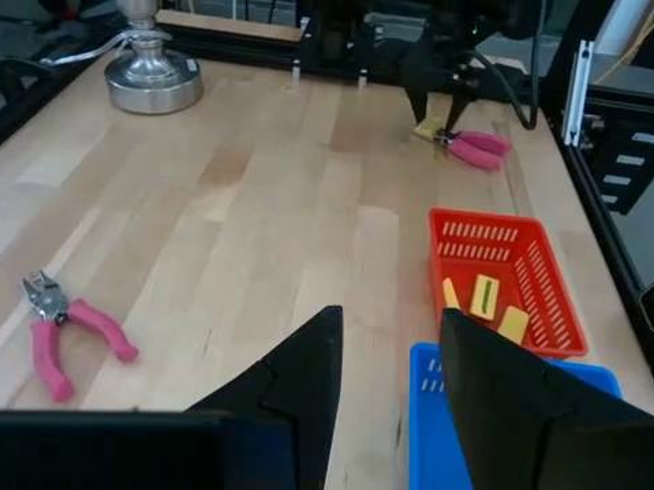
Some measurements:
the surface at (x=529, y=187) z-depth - 23 inches
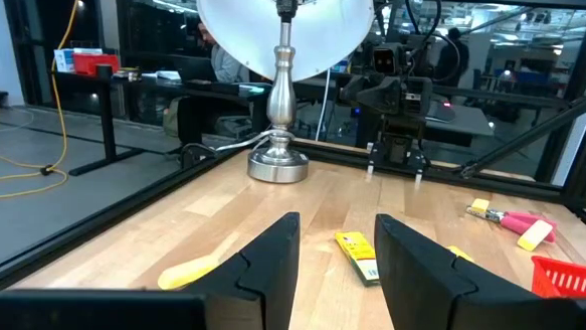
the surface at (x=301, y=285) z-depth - 14 inches
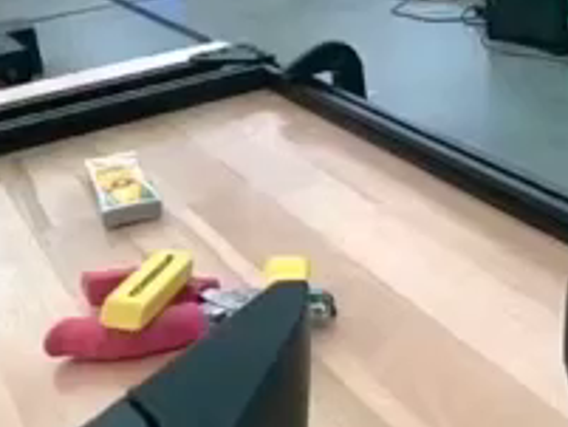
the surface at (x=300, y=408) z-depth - 4 inches
